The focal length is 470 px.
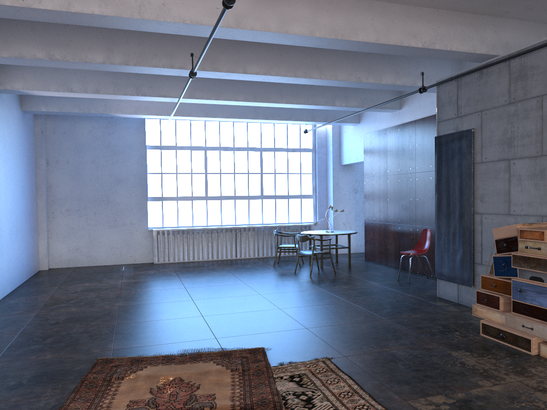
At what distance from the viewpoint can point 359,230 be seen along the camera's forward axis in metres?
13.5

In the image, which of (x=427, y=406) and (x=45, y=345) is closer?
(x=427, y=406)

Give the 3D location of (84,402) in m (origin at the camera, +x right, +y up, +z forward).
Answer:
(-1.61, -1.45, 3.65)

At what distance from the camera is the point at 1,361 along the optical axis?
474 cm

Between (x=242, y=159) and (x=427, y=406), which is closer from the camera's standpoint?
(x=427, y=406)

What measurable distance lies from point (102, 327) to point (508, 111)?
578cm

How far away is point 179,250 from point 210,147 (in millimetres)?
2854

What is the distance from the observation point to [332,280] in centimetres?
906

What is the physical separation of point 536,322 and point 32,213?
10.0 m

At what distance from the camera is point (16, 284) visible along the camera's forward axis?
8833mm

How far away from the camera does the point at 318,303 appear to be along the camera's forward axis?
7102mm

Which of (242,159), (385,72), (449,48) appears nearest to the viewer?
(449,48)

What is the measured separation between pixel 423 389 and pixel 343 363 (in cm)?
86

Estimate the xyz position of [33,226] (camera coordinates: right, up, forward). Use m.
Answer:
(-5.77, -0.25, 10.48)

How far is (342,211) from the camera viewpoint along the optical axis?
36.5ft

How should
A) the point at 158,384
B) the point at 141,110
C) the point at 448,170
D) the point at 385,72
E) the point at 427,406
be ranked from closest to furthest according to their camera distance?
1. the point at 427,406
2. the point at 158,384
3. the point at 448,170
4. the point at 385,72
5. the point at 141,110

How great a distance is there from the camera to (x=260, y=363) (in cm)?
440

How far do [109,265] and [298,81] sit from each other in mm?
7035

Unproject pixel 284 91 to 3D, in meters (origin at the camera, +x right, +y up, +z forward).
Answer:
(-0.17, 2.47, 9.39)

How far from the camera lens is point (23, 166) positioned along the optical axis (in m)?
9.71

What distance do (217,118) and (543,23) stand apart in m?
6.89

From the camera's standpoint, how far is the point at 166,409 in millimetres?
3511

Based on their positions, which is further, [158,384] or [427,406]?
[158,384]
